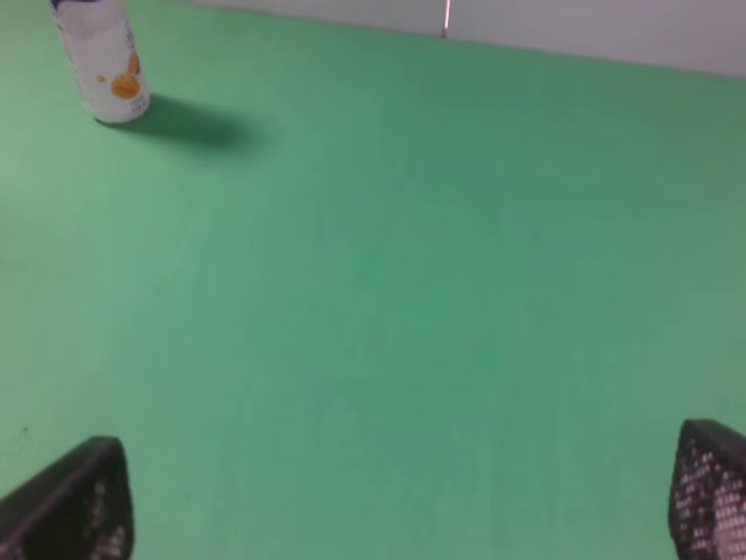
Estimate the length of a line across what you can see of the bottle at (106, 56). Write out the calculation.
Actual size ~ 4.6 cm
Edge pixels: (72, 66), (135, 48)
Size in pixels = sqrt((135 - 72)**2 + (66 - 48)**2) = 66 px
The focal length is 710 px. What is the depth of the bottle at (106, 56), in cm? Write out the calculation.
Depth = focal length * actual size / size in pixels = 710 * 4.6 / 66 = 49.5 cm
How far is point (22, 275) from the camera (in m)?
0.467
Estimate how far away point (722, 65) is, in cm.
61.7
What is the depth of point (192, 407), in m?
0.407
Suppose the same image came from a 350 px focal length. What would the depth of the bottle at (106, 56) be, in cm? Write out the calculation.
Depth = focal length * actual size / size in pixels = 350 * 4.6 / 66 = 24.4 cm
